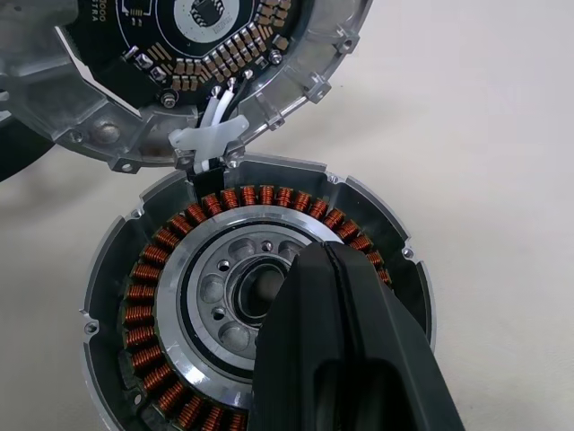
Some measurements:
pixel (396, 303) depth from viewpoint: 7.1 cm
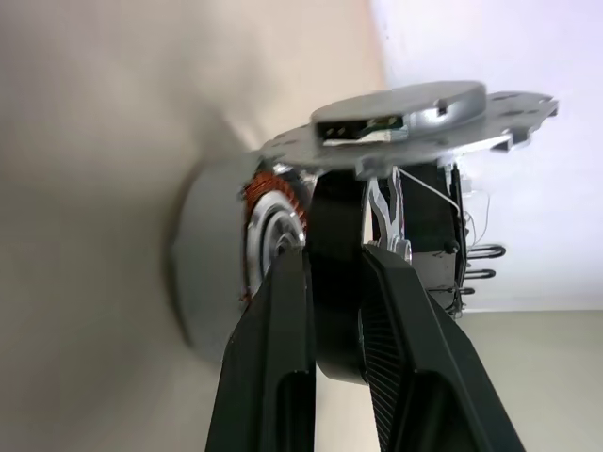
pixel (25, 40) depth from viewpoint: 8.1 cm
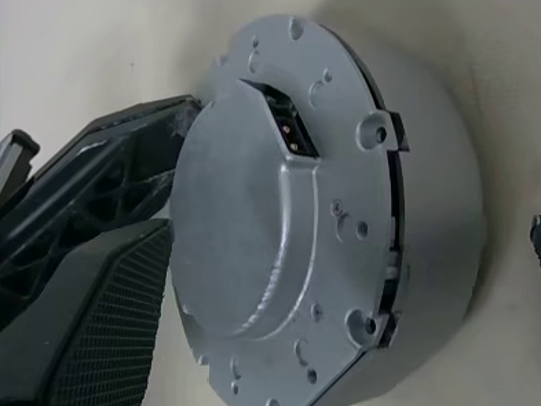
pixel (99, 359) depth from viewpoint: 6.8 cm
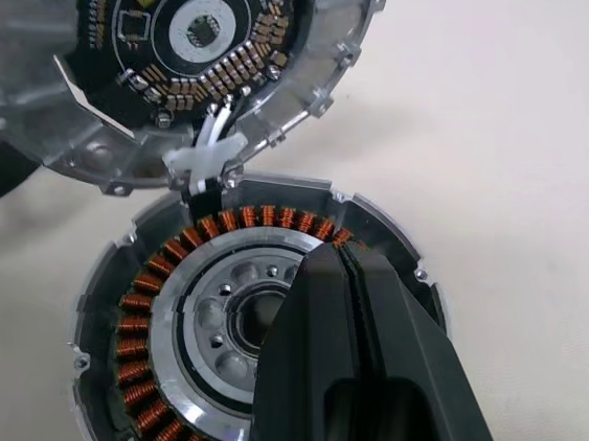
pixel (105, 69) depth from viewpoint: 8.5 cm
